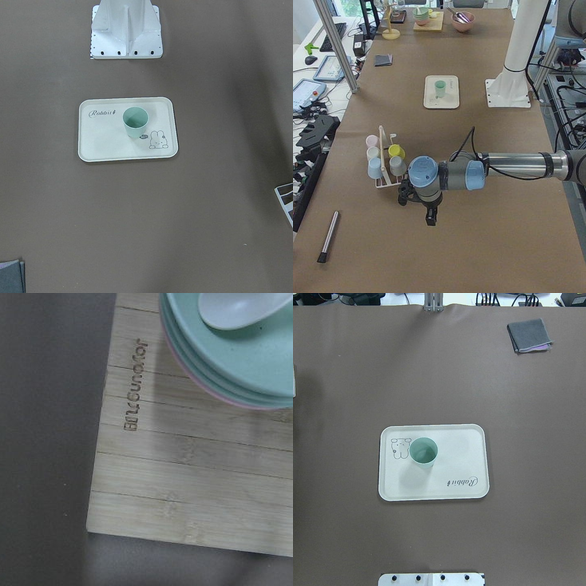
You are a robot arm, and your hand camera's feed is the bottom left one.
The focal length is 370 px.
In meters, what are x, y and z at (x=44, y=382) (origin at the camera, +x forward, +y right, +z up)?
(0.307, -0.082, 0.046)

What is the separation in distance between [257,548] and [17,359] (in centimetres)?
24.7

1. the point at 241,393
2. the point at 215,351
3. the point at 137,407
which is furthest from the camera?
the point at 137,407

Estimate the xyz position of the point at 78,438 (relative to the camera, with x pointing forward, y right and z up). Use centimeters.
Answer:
(30.8, -5.5, 0.1)

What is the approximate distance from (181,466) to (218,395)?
86 millimetres

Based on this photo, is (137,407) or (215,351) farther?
(137,407)

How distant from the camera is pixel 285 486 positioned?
291mm

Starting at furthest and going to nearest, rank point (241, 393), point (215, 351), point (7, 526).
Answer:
point (7, 526) → point (215, 351) → point (241, 393)

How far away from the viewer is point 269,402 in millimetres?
198

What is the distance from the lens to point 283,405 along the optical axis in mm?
200

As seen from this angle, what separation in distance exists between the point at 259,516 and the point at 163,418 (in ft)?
0.364

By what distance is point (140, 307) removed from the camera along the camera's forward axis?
0.287m

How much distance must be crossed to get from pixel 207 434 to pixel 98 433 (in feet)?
0.281

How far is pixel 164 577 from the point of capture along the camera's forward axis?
31.2cm

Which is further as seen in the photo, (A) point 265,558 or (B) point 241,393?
(A) point 265,558

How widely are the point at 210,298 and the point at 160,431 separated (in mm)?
108

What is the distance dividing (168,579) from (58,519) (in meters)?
0.107

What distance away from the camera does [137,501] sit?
0.960 feet

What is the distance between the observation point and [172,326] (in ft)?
0.631

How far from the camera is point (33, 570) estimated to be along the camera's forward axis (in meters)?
0.313

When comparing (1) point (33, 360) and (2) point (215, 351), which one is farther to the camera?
(1) point (33, 360)

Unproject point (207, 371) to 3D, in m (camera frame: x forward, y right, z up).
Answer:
(0.193, 0.032, 0.036)

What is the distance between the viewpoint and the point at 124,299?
0.287 m
